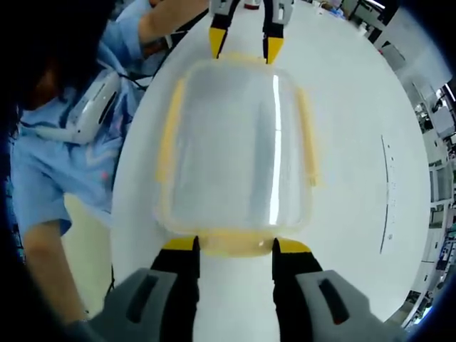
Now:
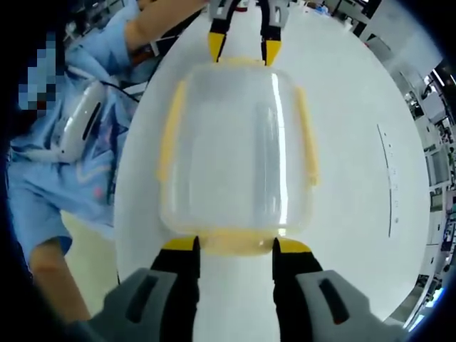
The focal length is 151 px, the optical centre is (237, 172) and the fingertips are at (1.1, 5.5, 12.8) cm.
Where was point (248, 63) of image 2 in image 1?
[249, 60]
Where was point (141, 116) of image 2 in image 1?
[145, 110]
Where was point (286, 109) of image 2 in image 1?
[286, 109]
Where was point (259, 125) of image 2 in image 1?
[259, 126]
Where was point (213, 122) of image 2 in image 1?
[211, 120]
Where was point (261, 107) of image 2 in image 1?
[262, 107]
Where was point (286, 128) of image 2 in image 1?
[285, 129]
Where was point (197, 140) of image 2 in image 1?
[194, 136]
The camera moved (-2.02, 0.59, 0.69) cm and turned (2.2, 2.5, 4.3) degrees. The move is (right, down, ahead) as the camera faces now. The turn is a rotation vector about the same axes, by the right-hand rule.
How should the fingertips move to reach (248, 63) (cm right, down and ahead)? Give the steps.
In image 1: (249, 60)
Lens distortion: too large to triangulate
Estimated depth: about 16.5 cm
Right of the camera: about 1.5 cm
Down from the camera: about -15.0 cm
From the fingertips = (right, down, depth) - fingertips = (1.5, -15.0, 16.5) - (1.1, 5.5, 12.8) = (0.4, -20.5, 3.7) cm
Would the fingertips close on that exact spot? no
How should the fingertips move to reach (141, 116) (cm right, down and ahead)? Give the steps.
In image 1: (145, 110)
Lens distortion: too large to triangulate
Estimated depth: about 21.4 cm
Right of the camera: about -17.0 cm
Down from the camera: about -10.0 cm
From the fingertips = (right, down, depth) - fingertips = (-17.0, -10.0, 21.4) - (1.1, 5.5, 12.8) = (-18.1, -15.5, 8.6) cm
Would the fingertips close on that exact spot? no
